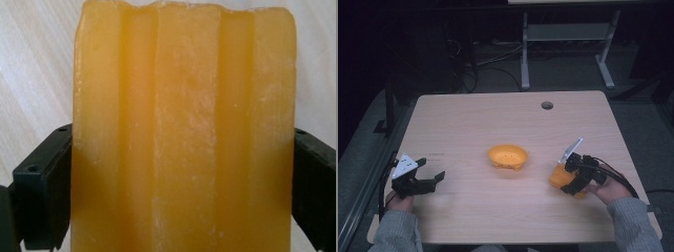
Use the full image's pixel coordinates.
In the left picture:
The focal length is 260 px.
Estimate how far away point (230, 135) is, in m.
0.08
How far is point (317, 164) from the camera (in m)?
0.07
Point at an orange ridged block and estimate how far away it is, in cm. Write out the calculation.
Position in the image: (184, 130)
Edge pixels: (73, 130), (293, 135)
Size in the image = √((293 - 73)² + (135 - 130)²) = 220 px
True size ≈ 6.7 cm
Depth = focal length × true size / size in the image = 260 × 6.7 / 220 = 7.9 cm
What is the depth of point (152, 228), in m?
0.08
